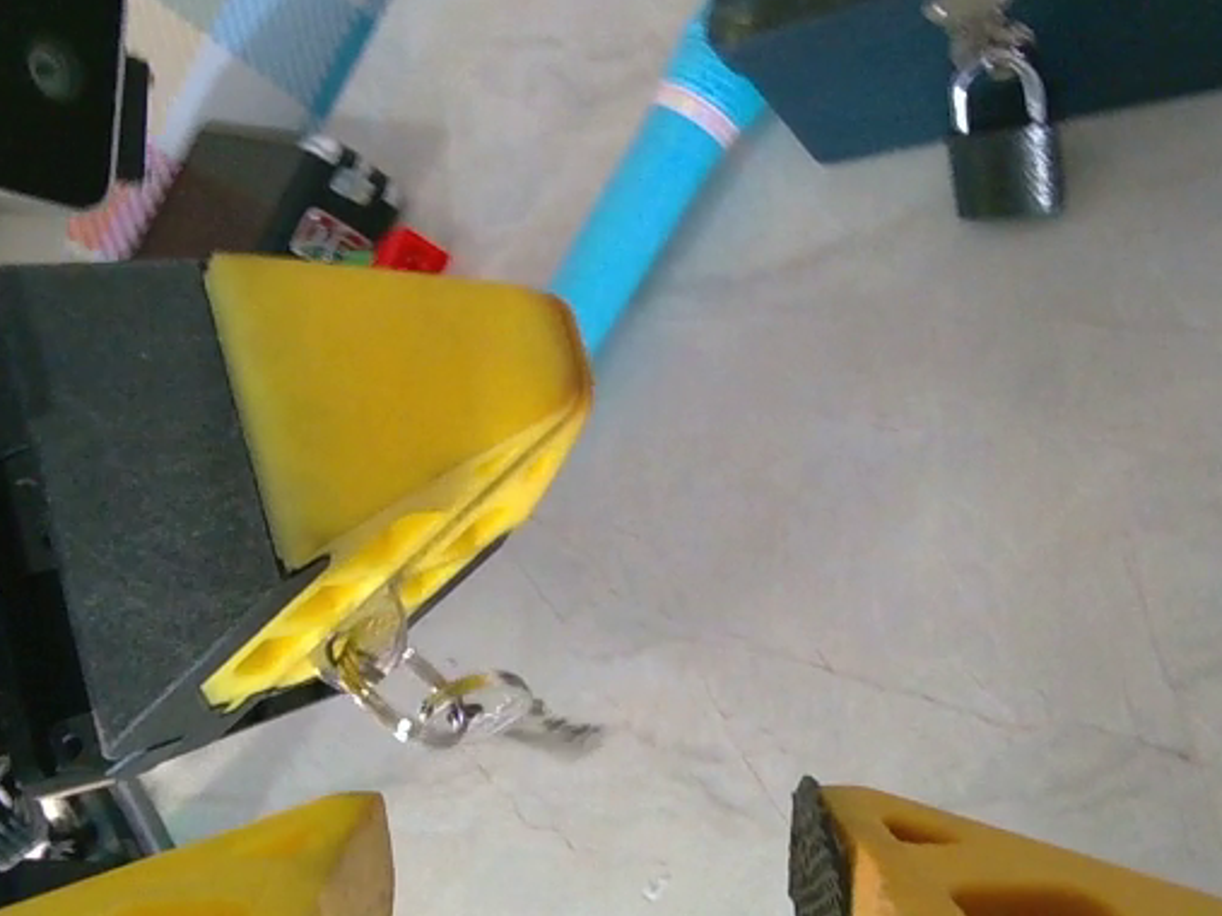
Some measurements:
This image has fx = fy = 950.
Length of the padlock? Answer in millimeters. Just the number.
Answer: 49
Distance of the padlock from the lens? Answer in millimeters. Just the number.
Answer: 287
